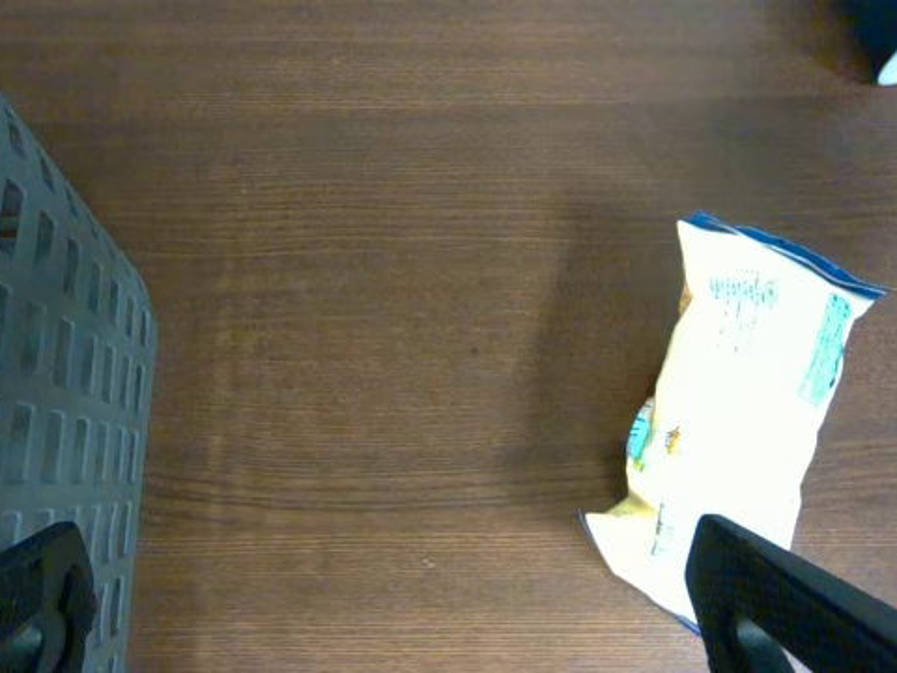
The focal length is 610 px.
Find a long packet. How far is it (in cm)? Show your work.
Pixel: (729, 421)
Edges: (653, 598), (788, 241)
Apparent span = √((788 − 653)² + (598 − 241)²) = 382 px
Physical span ≈ 20.4 cm
Depth = focal length × physical span / apparent span = 610 × 20.4 / 382 = 32.6 cm
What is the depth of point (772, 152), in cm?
40.7
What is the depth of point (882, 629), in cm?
6.4
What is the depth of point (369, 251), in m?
0.402
